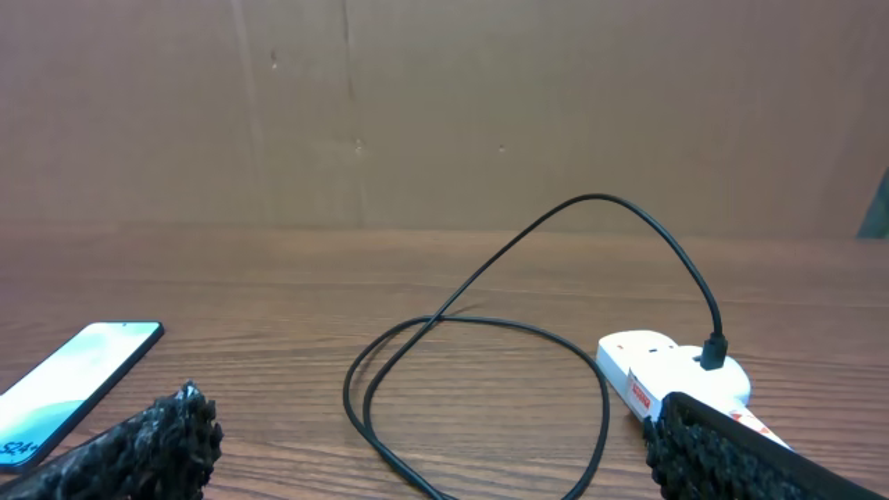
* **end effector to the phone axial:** 7.6 inches.
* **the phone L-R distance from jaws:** Left by 11.8 inches.
